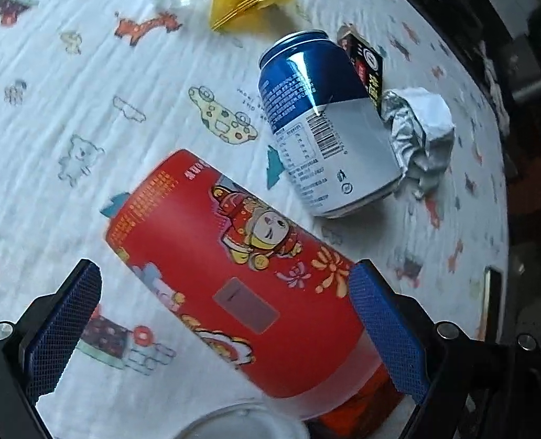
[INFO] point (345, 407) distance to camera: 17.4 centimetres.
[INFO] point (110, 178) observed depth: 15.3 centimetres.
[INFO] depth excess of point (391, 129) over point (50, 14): 14.8 centimetres.
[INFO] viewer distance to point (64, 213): 13.8 centimetres.
